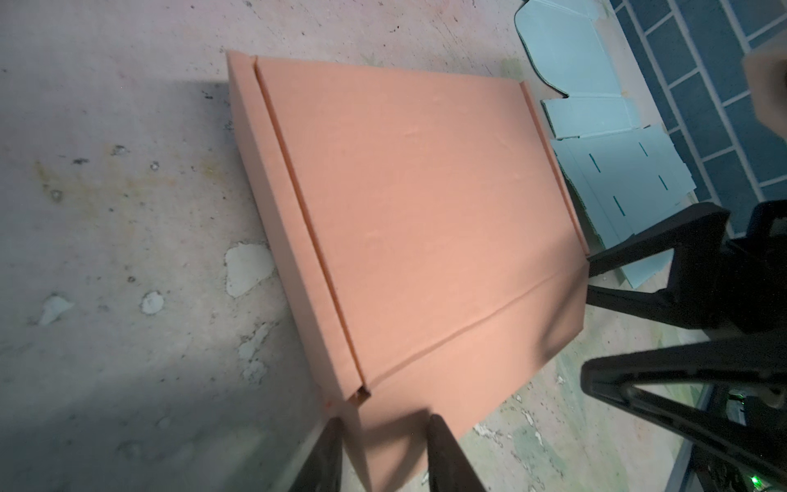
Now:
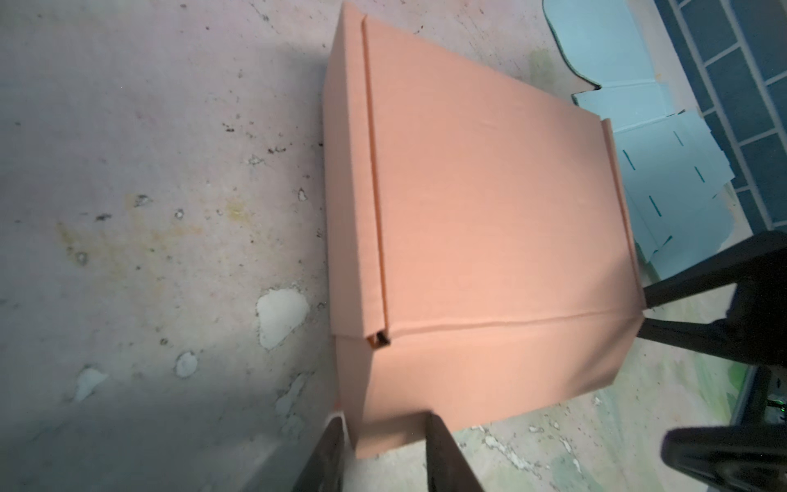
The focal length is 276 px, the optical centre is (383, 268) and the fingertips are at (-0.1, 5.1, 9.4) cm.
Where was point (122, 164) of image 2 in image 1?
[102, 116]
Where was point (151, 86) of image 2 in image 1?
[135, 51]
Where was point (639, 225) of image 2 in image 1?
[603, 220]
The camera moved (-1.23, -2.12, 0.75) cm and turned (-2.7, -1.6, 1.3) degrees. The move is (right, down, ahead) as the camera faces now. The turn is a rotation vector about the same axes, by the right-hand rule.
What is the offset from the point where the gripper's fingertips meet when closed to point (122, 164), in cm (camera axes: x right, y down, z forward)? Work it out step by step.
In image 1: (102, 116)
Lens distortion: small
Corrected for the turn = (102, 116) rotated by (2.7, 1.6, -1.3) degrees = (107, 110)
Disparity in y = 110 - 164 = -54 px
Pixels from centre = 110 - 268 = -158 px
Depth = (focal length × move down - pixels from centre × move ahead) / disparity = (276 × (-2.12) - (-158) × 0.75) / (-54) = (-585.12 - (-118.5)) / (-54) = -466.62 / (-54) = 8.6 cm
Right of the camera ≈ -8.2 cm
Down from the camera ≈ -3.1 cm
From the fingertips = (right, down, depth) - fingertips = (-8.2, -3.1, 8.6) - (-0.1, 5.1, 9.4) = (-8.1, -8.2, -0.8) cm
Is that point where the fingertips would close? no
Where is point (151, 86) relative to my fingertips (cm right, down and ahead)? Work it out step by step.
In image 1: (135, 51)
Lens distortion: small, but non-square pixels can throw off triangulation
Depth by eye ≈ 10.1 cm
Right of the camera ≈ -8.5 cm
Down from the camera ≈ -6.3 cm
From the fingertips = (right, down, depth) - fingertips = (-8.5, -6.3, 10.1) - (-0.1, 5.1, 9.4) = (-8.4, -11.4, 0.7) cm
Is that point where the fingertips would close? no
